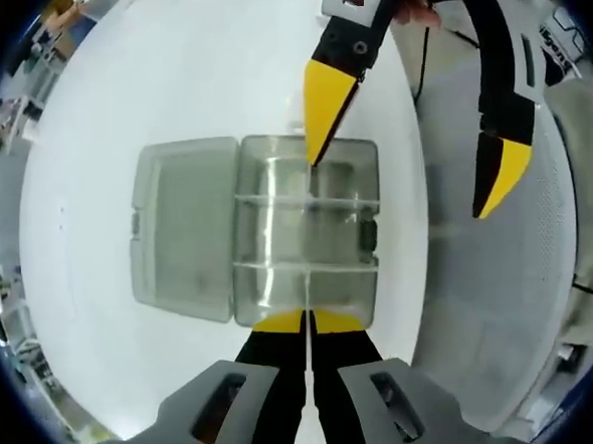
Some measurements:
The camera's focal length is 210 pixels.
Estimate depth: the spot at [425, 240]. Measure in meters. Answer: 0.208m
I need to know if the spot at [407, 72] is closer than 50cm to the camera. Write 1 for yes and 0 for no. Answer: 1
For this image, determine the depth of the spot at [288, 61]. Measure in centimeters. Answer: 22.0cm
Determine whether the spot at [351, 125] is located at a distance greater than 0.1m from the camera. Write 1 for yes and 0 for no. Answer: 1
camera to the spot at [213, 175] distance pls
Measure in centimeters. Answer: 19.4cm
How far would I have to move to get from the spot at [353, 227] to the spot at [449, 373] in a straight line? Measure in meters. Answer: 0.228m
